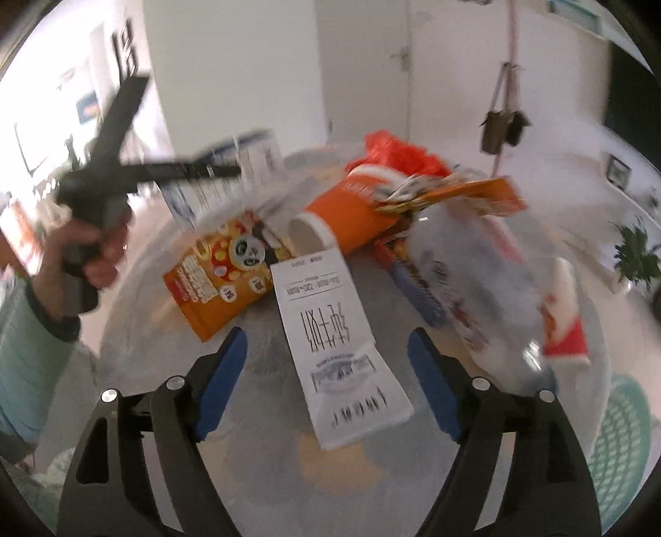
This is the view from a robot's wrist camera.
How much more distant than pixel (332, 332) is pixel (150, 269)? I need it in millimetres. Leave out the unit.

95

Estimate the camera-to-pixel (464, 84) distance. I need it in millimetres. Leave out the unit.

1126

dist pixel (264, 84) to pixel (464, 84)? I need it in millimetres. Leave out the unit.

1369

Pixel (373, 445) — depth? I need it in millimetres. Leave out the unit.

126

